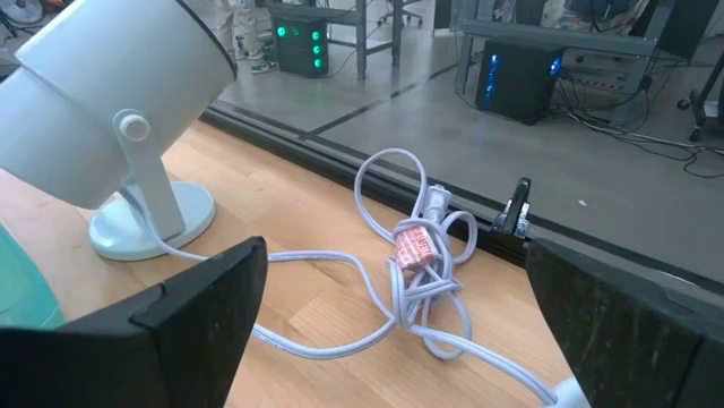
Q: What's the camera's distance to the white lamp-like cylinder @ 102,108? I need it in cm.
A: 23.5 centimetres
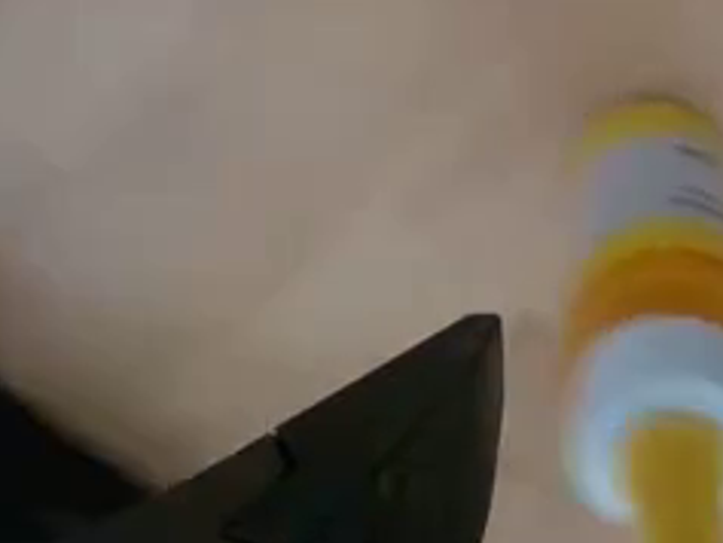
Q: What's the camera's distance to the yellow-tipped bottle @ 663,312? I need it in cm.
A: 13.5 centimetres
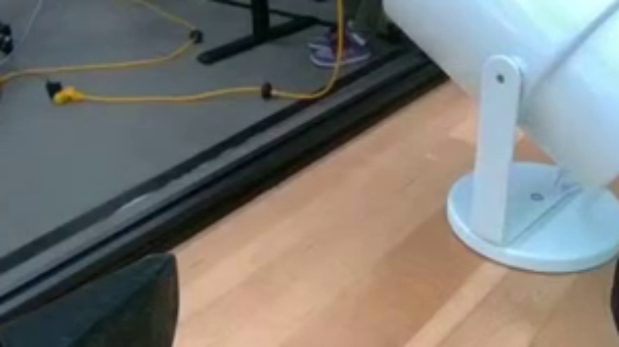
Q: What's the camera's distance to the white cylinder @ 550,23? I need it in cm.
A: 29.2 centimetres
